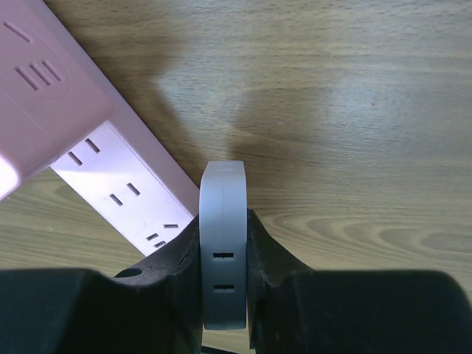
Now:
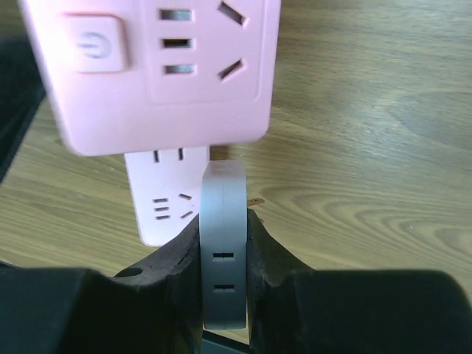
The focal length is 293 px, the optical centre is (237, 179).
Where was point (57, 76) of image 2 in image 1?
moved
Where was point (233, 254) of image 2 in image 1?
moved
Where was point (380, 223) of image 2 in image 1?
hidden
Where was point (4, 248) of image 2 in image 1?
out of view
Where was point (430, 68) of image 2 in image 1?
[226, 67]
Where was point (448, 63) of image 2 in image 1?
[239, 61]
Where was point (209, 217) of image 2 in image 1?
moved
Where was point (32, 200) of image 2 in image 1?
out of view
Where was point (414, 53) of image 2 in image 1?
[206, 56]
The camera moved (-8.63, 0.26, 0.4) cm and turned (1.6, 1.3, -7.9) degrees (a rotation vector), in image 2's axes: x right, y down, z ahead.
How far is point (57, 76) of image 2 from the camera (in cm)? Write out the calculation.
Match in image 1: it moved, so can't triangulate
Depth by eye ≈ 6.9 cm
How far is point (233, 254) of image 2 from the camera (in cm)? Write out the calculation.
Match in image 1: it moved, so can't triangulate
Depth by eye ≈ 10.4 cm
